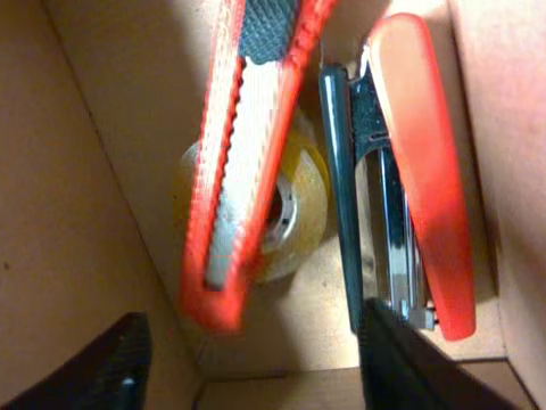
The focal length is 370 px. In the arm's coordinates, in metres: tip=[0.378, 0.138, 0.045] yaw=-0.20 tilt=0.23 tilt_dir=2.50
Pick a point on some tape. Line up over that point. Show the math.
Tape: at (297, 216)
Spot straight below the gripper: (263, 271)
Error right in the image: about 0.010 m
Error up in the image: about 0.020 m
Image right, in the arm's axes = (cos(yaw), sin(yaw)) = (cos(-0.20), sin(-0.20)) = (0.980, -0.199)
Image up, in the arm's axes = (-sin(yaw), cos(yaw)) = (0.199, 0.980)
Move = error right * image right + error up * image up = 0.010 * (0.980, -0.199) + 0.020 * (0.199, 0.980) = (0.014, 0.018) m
New position = tip + move = (0.378, 0.138) + (0.014, 0.018) = (0.392, 0.156) m
Distance to move = sqrt(0.014^2 + 0.018^2) = 0.023 m
Lined up before the move (within 0.02 m)? 0.023 >= 0.02, so no
